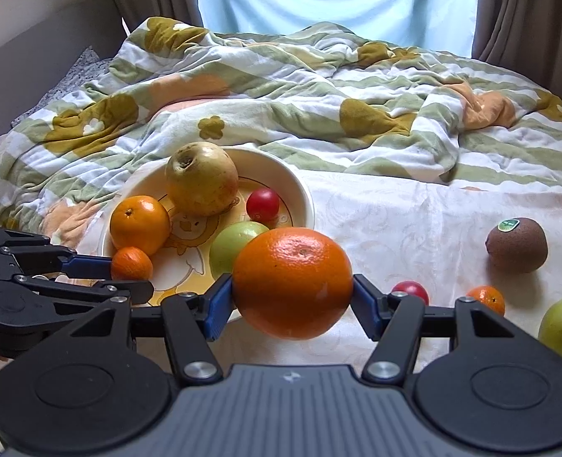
- how far away is the surface at 312,379 from the camera in this shot
Report lengths in metres. Tell me briefly.
- It's 0.057 m away.
- how far away is the surface at 155,134 from the camera in this shot
Report lengths in metres. Tell me briefly.
- It's 0.704 m away.
- how far away is the surface at 259,28 from the camera in this shot
Report lengths in metres. Tell me briefly.
- It's 1.291 m away.
- how far away is the surface at 342,7 from the camera in this shot
Report lengths in metres. Tell me briefly.
- It's 1.113 m away.
- how far away is the surface at 84,250 from the camera in this shot
Report lengths in metres. Tell me briefly.
- It's 0.289 m away.
